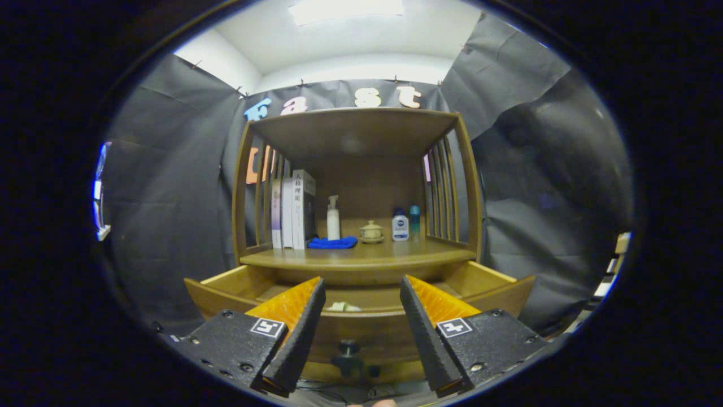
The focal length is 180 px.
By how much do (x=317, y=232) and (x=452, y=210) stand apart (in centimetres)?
48.6

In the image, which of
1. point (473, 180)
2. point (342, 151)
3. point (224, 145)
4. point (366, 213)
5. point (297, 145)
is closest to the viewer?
point (473, 180)

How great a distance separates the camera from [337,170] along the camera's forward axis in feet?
2.299

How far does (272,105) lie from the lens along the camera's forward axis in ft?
4.003

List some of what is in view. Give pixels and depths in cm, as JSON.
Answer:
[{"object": "small lidded pot", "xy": [371, 230], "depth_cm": 60.4}, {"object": "countertop", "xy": [361, 257], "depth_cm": 40.7}, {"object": "open drawer", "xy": [361, 330], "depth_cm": 16.9}, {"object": "blue cloth", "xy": [332, 243], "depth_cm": 53.3}, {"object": "pump bottle", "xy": [333, 217], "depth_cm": 63.6}]

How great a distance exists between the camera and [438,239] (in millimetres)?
550

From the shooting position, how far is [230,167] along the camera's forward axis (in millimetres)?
1033

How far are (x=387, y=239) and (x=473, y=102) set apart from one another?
45.43 inches

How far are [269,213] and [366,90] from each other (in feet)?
5.002

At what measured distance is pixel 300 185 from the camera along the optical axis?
519mm

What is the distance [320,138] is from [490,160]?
100.8 centimetres

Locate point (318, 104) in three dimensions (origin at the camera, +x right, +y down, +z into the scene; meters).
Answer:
(-0.414, -1.007, 1.280)

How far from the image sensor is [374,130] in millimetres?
478

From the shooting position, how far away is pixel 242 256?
0.334m

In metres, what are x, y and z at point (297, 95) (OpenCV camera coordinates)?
(-0.638, -1.179, 1.274)

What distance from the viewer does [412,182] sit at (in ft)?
2.301

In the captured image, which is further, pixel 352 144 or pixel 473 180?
pixel 352 144

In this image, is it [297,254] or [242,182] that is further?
[297,254]
